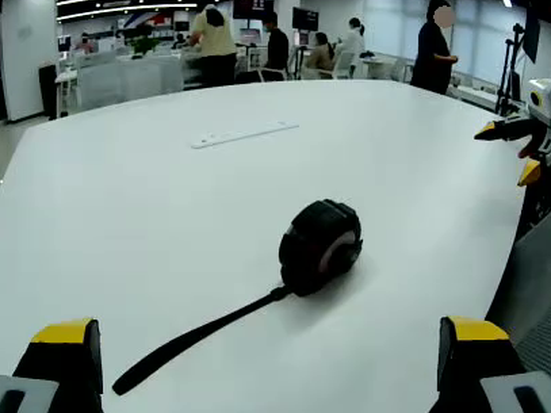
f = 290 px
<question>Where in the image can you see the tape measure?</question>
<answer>(320,243)</answer>
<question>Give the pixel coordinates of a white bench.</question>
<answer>(138,206)</answer>
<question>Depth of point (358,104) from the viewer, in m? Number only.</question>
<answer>0.948</answer>
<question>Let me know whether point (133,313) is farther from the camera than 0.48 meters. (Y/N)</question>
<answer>N</answer>
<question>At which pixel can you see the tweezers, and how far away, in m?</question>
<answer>no tweezers in this image</answer>
